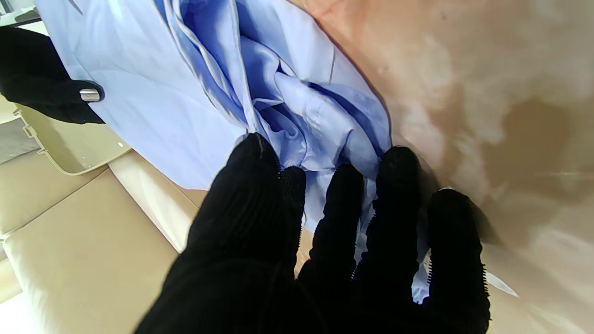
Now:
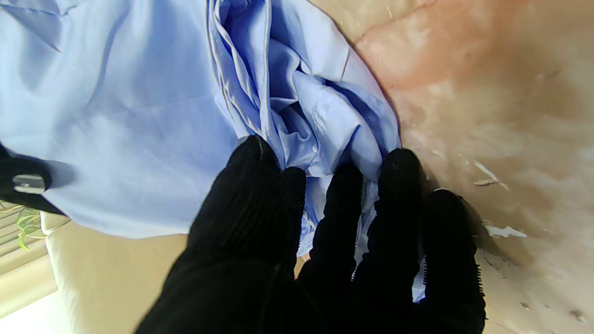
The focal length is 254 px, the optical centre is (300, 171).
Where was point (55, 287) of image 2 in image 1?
[20, 289]
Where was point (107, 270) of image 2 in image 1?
[75, 268]
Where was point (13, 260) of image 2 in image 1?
out of view
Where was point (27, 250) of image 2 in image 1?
out of view
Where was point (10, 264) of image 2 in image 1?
out of view
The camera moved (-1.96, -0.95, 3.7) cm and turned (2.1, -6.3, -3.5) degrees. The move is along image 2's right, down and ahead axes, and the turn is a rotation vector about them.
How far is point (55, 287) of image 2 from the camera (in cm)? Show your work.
Match in image 1: (20, 289)
Lens distortion: too large to triangulate
Depth: about 41.5 cm
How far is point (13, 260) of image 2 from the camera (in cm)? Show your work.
Match in image 1: out of view, so can't triangulate
Depth: about 43.5 cm
